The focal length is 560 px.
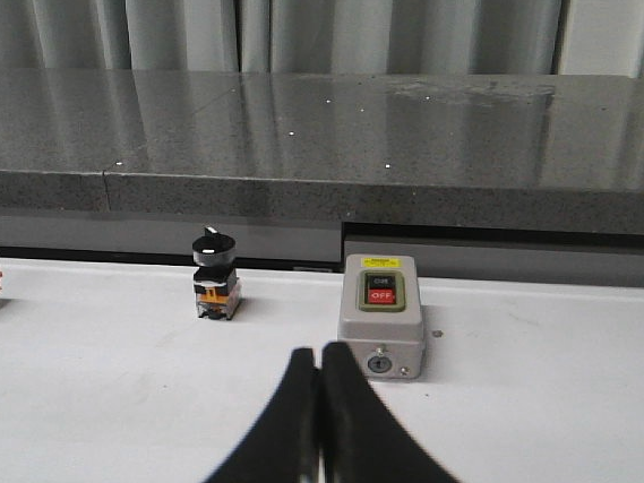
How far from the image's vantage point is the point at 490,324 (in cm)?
46.4

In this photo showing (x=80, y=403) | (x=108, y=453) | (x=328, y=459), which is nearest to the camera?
(x=328, y=459)

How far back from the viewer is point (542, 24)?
3.327ft

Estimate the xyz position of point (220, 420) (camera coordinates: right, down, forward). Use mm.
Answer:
(-66, 116, 365)

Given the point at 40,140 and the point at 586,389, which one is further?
the point at 40,140

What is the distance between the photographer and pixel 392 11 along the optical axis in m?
1.028

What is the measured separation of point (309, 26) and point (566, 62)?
1.576 ft

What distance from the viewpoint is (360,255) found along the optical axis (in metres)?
0.463

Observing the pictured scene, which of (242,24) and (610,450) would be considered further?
(242,24)

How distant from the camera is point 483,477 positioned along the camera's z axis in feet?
1.063

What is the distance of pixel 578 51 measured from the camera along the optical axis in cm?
101.4

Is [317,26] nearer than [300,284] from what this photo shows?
No

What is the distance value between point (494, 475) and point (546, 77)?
0.873 m

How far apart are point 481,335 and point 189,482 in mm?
249

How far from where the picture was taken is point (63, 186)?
1.718 feet

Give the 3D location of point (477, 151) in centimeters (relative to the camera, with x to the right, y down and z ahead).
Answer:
(16.3, -9.5, 59.0)

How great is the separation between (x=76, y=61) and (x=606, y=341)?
1115mm

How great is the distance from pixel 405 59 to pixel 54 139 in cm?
70.5

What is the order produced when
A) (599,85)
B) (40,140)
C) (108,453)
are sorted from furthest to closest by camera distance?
(599,85)
(40,140)
(108,453)

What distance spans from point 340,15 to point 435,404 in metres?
0.891

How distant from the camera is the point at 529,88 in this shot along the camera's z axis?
2.997 ft

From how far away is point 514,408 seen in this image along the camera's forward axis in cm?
37.4

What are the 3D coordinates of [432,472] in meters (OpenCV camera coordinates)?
(0.014, 0.029, 0.070)
